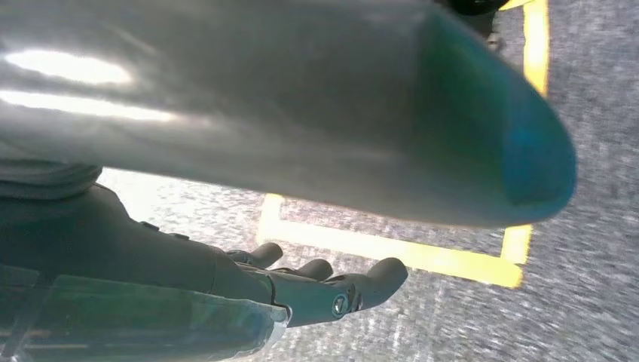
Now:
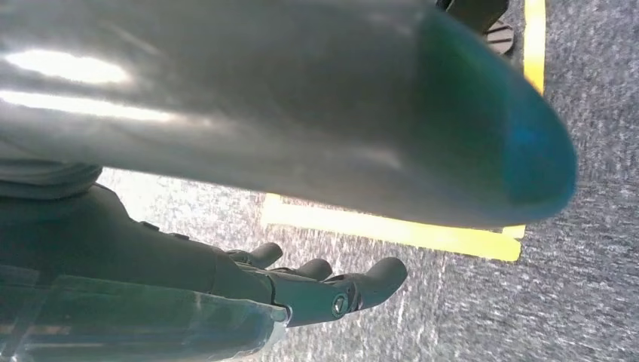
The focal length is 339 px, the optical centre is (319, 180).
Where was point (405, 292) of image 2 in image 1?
[401, 315]
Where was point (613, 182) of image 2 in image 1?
[616, 208]
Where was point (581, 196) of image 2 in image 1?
[582, 221]
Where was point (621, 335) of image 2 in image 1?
out of view
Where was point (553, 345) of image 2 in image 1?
out of view
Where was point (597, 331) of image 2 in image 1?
out of view
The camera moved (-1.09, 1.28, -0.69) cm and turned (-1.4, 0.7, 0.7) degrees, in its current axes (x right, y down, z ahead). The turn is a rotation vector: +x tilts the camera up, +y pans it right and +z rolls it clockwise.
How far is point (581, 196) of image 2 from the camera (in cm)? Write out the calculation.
In image 1: (582, 221)
Lens distortion: small
With the camera's turn undone = (582, 221) rotated by (1.4, -0.7, -0.7) degrees = (575, 209)
Disparity in y = 209 - 196 = 13 px
Pixels from centre = 209 - 180 = 29 px
Depth = (focal length * move down - pixels from centre * move ahead) / disparity = (339 * 1.28 - 29 * (-0.69)) / 13 = (433.92 - (-20.01)) / 13 = 453.93 / 13 = 34.9 cm
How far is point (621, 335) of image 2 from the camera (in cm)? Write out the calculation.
In image 1: out of view, so can't triangulate
Estimated depth ~ 30.8 cm
